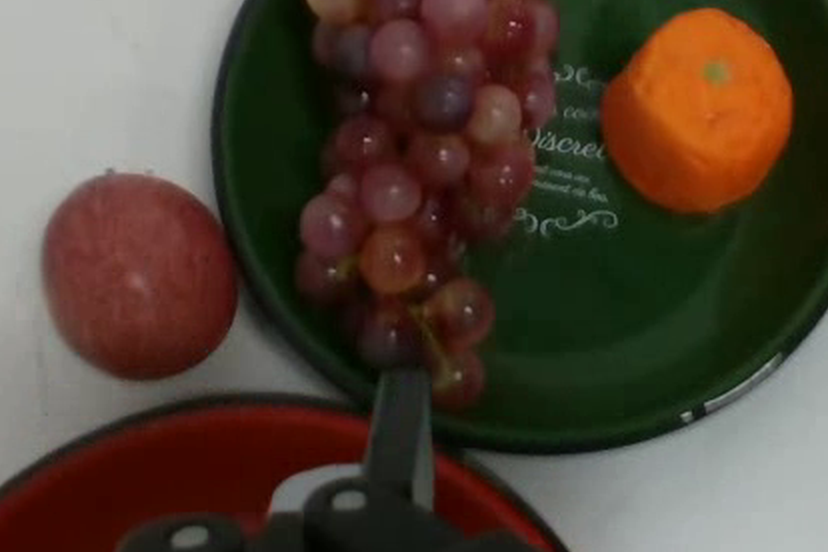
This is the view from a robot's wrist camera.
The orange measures 60 mm across.
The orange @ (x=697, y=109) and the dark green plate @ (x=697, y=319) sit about 74 mm from each other.
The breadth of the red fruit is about 58 mm.
